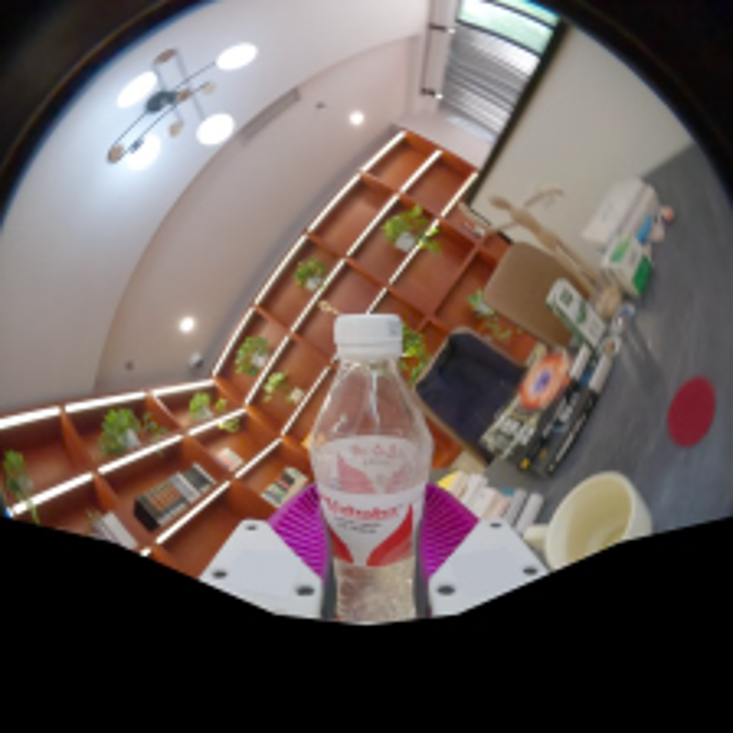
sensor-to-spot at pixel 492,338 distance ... 220 cm.
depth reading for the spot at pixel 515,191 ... 90 cm.
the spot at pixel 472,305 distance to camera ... 220 cm.
